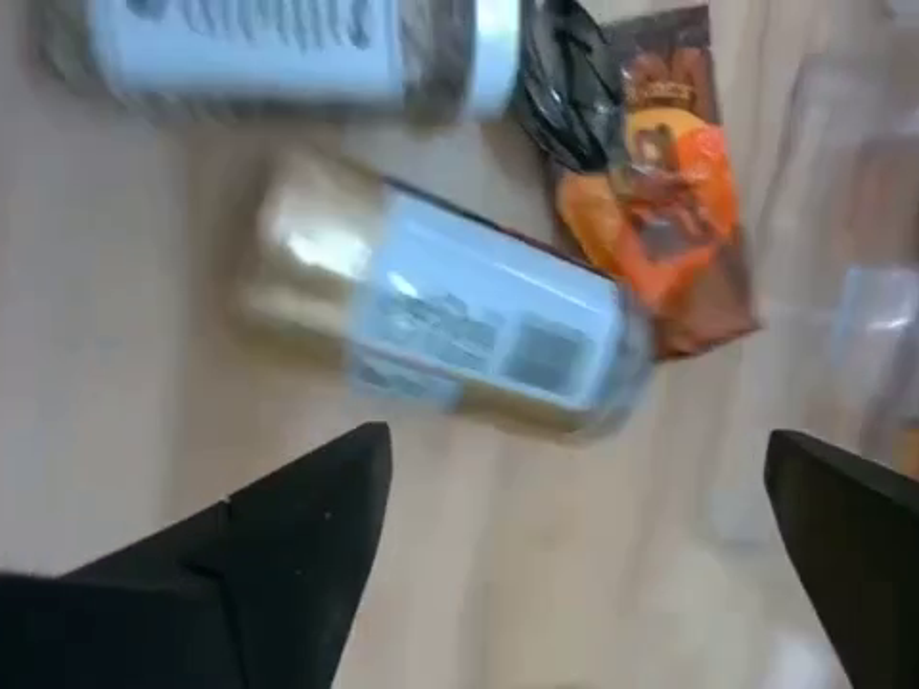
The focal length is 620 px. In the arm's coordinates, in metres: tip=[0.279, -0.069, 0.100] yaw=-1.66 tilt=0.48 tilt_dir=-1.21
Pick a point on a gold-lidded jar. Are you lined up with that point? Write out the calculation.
Gold-lidded jar: pixel (439, 335)
Spot straight below the gripper: (466, 386)
Gap right in the picture ≈ -0.007 m
Gap up in the picture ≈ 0.014 m
Picture right, in the arm's axes = (cos(yaw), sin(yaw)) = (cos(-1.66), sin(-1.66)) = (-0.089, -0.996)
Picture up, in the arm's axes = (-sin(yaw), cos(yaw)) = (0.996, -0.089)
Move = gap right · picture right + gap up · picture up = -0.007 · (-0.089, -0.996) + 0.014 · (0.996, -0.089) = (0.015, 0.006) m
New position = tip + move = (0.279, -0.069) + (0.015, 0.006) = (0.294, -0.063) m
Distance to move = √(0.015² + 0.006²) = 0.016 m
Lined up (within 0.02 m)? 0.016 < 0.02, so yes
